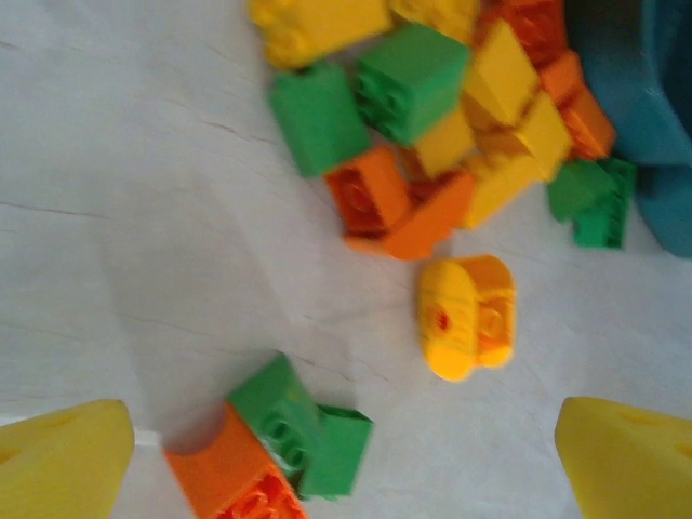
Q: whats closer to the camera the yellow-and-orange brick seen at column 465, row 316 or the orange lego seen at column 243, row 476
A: The orange lego
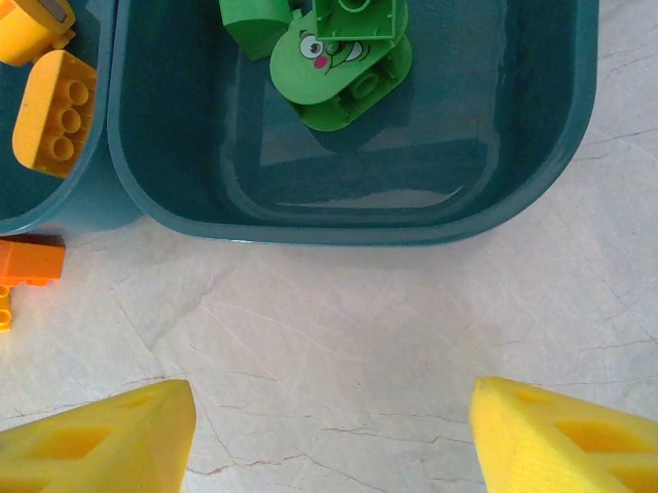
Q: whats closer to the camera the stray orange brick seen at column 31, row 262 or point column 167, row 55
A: Point column 167, row 55
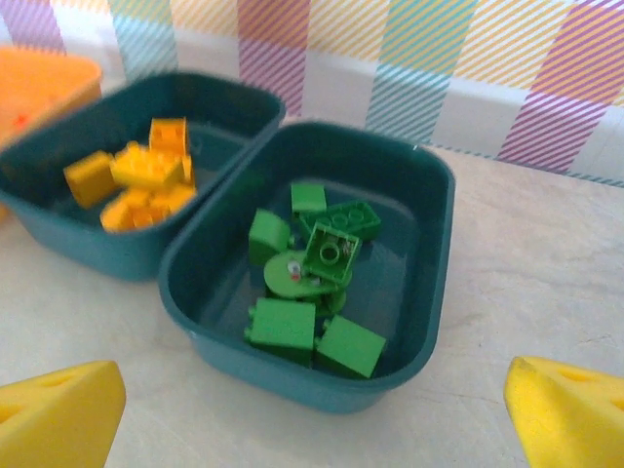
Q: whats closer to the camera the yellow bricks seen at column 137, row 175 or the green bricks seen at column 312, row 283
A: The green bricks
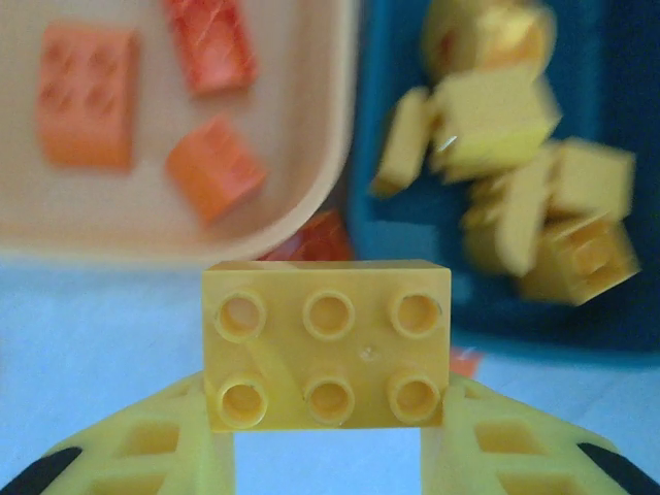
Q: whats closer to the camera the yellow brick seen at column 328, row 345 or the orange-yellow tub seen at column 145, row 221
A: The yellow brick
